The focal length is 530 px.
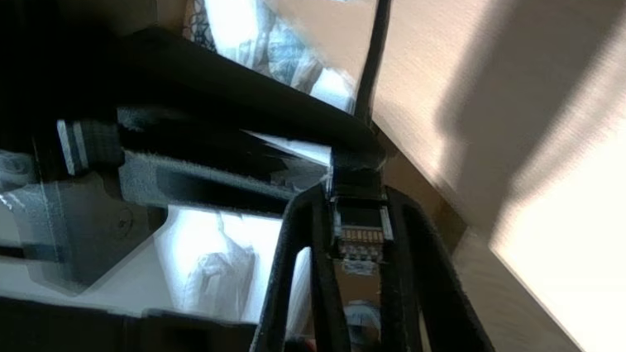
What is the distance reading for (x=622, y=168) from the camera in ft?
1.12

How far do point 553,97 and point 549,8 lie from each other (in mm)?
65

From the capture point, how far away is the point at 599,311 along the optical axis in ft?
1.17

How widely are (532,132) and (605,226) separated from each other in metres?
0.09

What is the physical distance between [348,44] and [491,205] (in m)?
0.28

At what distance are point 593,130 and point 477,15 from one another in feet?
0.52

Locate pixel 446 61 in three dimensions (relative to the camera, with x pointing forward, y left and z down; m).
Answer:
(0.507, -0.124, -0.105)

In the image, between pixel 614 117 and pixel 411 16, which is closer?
pixel 614 117

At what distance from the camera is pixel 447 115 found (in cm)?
50.5

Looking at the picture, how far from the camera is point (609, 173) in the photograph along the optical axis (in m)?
0.35

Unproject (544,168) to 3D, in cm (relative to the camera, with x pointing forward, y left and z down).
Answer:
(40.5, -17.5, -0.5)

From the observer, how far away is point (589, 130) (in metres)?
0.37

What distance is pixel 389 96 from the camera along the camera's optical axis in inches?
23.25

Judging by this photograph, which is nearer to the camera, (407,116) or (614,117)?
(614,117)

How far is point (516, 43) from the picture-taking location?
1.409 ft

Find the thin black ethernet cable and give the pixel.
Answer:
(360, 239)

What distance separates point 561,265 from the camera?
38.8 cm
